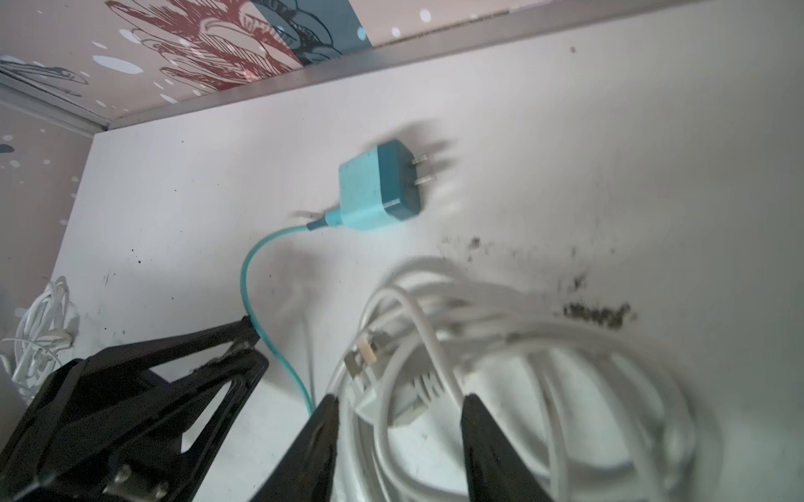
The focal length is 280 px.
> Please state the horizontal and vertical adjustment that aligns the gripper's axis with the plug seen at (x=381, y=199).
0.9cm to the left; 3.7cm up
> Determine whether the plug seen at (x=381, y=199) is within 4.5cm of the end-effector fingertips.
No
